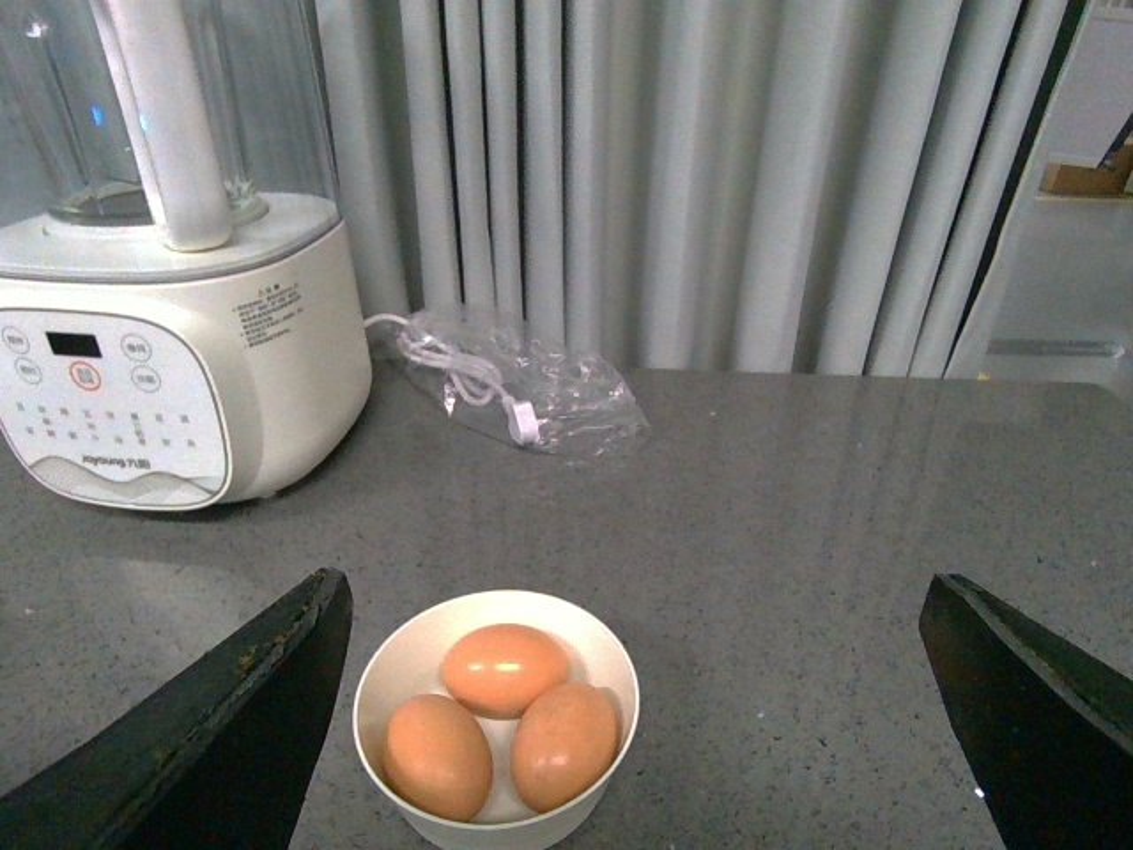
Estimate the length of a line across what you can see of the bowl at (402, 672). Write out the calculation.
Real size ~ 11.6 cm
Edge pixels: (353, 719), (636, 719)
Size in pixels = 636 - 353 = 283 px
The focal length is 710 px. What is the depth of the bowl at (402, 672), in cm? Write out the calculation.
Distance from the camera = focal length * real size / size in pixels = 710 * 11.6 / 283 = 29.1 cm
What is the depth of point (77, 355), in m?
0.39
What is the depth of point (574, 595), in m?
0.41
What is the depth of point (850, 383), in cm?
66.2
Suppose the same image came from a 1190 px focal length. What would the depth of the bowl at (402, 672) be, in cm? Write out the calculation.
Distance from the camera = focal length * real size / size in pixels = 1190 * 11.6 / 283 = 48.8 cm
